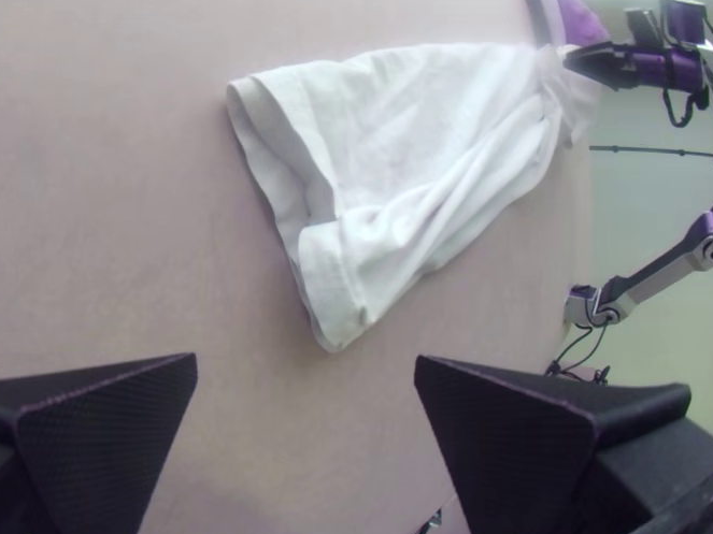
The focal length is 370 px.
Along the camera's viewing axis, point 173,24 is 13.5 centimeters out.
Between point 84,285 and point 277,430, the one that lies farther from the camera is point 277,430.
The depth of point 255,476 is 19.9 centimeters.
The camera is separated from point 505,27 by 39.0 centimeters.
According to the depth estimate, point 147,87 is 13.3 centimeters from the camera.
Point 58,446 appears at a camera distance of 4.0 centimeters.
